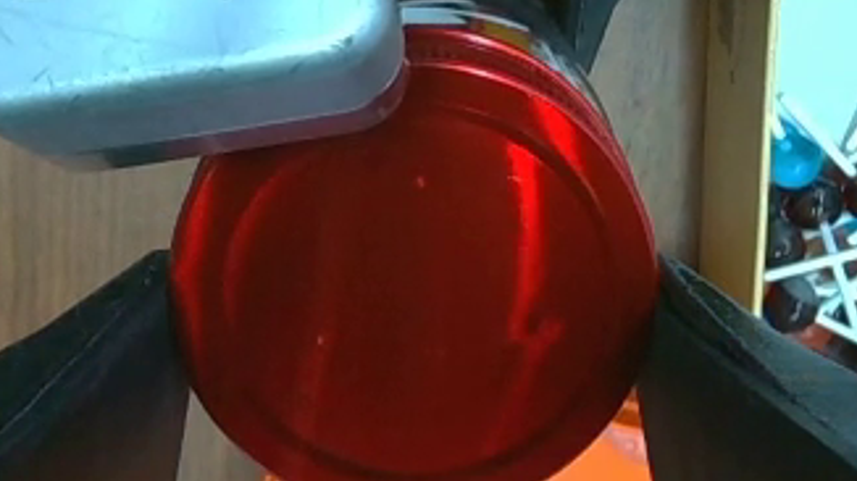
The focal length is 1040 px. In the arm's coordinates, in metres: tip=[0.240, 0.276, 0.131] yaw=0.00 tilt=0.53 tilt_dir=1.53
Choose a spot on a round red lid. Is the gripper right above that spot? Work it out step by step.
Round red lid: at (416, 266)
Spot straight below the gripper: (413, 274)
Offset right in the picture ≈ 0.000 m
Offset up in the picture ≈ 0.013 m
Picture right, in the arm's axes = (cos(yaw), sin(yaw)) = (cos(0.00), sin(0.00)) = (1.000, 0.000)
Picture up, in the arm's axes = (-sin(yaw), cos(yaw)) = (0.000, 1.000)
Move = offset right × picture right + offset up × picture up = 0.000 × (1.000, 0.000) + 0.013 × (0.000, 1.000) = (0.000, 0.013) m
New position = tip + move = (0.240, 0.276) + (0.000, 0.013) = (0.240, 0.289) m
Length of the move = √(0.000² + 0.013²) = 0.013 m
Lined up (within 0.02 m)? 0.013 < 0.02, so yes
